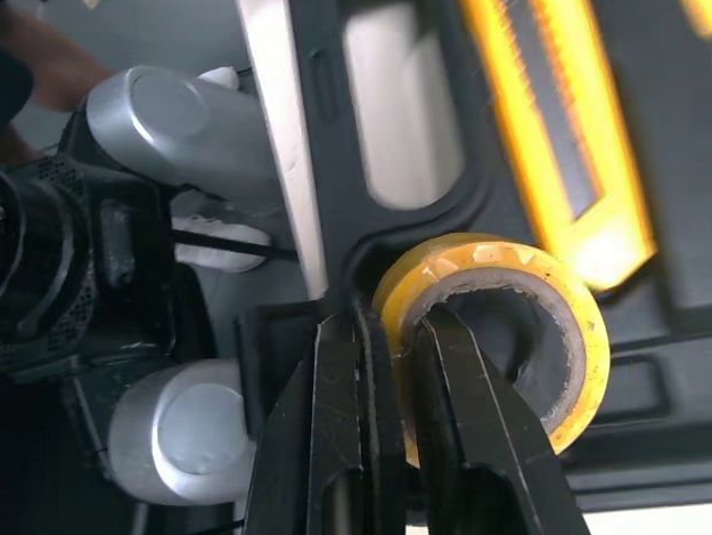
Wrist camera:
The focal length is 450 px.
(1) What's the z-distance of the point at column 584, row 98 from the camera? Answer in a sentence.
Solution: Its depth is about 0.122 m.
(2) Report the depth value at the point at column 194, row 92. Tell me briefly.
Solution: 0.348 m or so.
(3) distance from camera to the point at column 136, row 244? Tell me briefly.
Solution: Around 0.293 m.
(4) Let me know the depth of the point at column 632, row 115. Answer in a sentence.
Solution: It's about 0.118 m away.
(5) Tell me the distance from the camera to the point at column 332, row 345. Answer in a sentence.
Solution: It's 0.075 m away.
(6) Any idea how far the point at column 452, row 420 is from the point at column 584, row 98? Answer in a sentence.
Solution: I'd say 0.103 m.
